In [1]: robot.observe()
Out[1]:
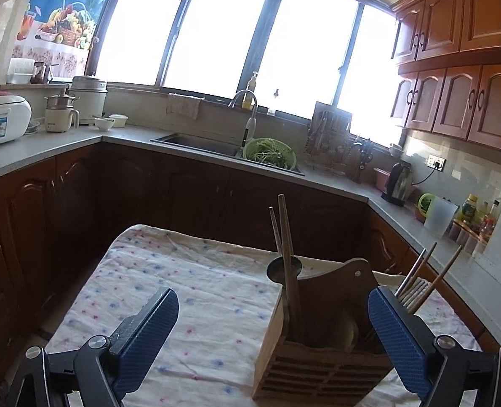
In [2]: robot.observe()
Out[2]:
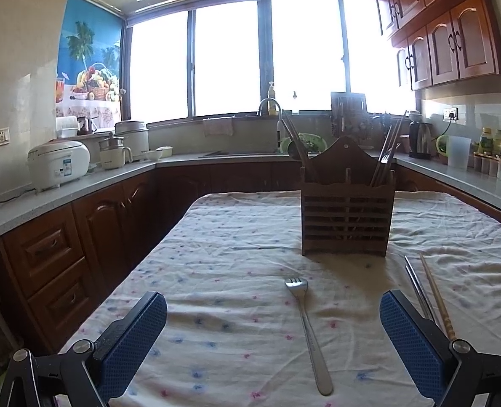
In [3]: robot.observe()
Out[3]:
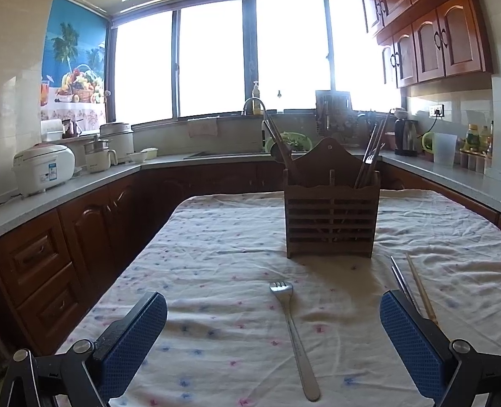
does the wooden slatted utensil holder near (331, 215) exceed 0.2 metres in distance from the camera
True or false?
true

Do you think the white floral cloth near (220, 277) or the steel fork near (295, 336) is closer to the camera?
the steel fork

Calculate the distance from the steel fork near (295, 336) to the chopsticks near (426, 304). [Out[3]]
0.167 metres

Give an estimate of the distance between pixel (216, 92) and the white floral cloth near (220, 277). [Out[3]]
1.982 metres

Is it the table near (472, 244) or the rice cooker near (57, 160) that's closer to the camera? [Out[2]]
the table

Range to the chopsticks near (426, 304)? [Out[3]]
0.243 metres

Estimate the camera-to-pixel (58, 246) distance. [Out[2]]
0.760 metres

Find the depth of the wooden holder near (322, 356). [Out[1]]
0.207 metres

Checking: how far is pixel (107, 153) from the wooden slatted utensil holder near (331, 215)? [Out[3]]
1.460 metres

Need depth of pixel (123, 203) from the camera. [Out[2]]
1.197 metres

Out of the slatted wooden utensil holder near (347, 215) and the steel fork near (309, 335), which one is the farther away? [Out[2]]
the slatted wooden utensil holder

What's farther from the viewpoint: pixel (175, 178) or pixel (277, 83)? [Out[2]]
pixel (277, 83)

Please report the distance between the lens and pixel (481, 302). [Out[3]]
0.217 metres

